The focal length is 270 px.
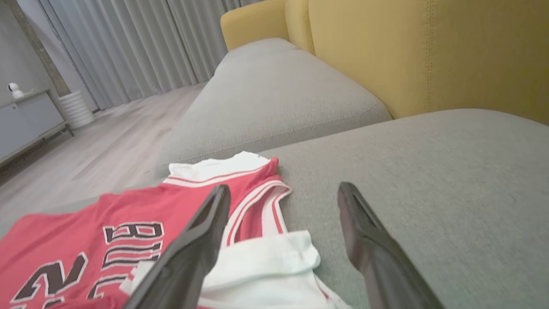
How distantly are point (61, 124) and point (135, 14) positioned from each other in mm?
1556

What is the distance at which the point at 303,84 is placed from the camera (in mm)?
756

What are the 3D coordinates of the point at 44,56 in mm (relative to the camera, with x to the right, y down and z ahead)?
(-2385, -1020, 2820)

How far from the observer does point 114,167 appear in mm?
1651

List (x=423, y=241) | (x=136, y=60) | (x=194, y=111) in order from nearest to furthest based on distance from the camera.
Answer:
(x=423, y=241)
(x=194, y=111)
(x=136, y=60)

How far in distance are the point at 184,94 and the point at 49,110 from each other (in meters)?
1.285

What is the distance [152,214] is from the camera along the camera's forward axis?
0.298m

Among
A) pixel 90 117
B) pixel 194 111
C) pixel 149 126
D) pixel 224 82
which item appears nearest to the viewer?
pixel 194 111

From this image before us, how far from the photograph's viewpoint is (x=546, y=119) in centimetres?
52.2

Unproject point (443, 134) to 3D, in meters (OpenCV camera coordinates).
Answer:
(0.213, -0.025, 0.335)

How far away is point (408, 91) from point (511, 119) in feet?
0.729

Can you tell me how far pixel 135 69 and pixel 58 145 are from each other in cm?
142.3

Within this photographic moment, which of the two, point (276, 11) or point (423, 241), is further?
point (276, 11)

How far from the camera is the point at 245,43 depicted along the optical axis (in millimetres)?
2707

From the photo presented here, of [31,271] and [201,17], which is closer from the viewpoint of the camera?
[31,271]

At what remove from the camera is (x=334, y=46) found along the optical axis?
1.040m

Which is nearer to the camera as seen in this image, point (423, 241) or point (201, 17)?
point (423, 241)

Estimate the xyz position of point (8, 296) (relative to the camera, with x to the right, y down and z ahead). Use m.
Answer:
(-0.260, 0.139, 0.247)

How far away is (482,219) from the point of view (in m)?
0.201

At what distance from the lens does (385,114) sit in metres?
0.594

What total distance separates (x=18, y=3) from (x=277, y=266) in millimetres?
3972

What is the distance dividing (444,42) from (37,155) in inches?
125.37

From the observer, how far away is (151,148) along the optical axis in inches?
69.66
